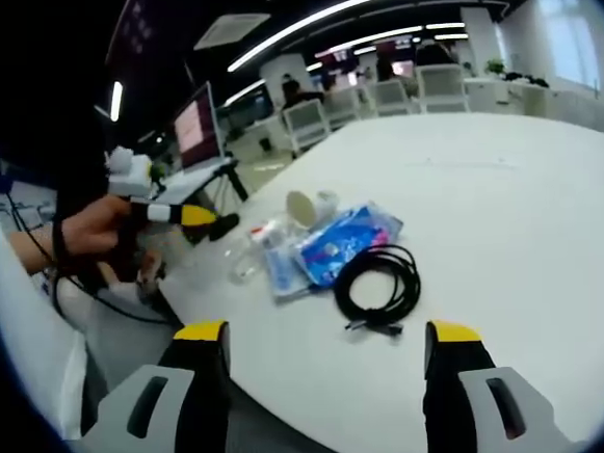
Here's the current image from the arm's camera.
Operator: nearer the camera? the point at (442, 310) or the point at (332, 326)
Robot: The point at (442, 310) is nearer.
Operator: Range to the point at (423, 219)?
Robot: Its depth is about 321 mm.
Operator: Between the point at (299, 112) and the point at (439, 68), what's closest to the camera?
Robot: The closer one is the point at (439, 68).
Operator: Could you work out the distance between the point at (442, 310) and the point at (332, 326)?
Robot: About 130 mm, straight-line.
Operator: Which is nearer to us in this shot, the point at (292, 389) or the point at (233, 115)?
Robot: Should be the point at (292, 389).
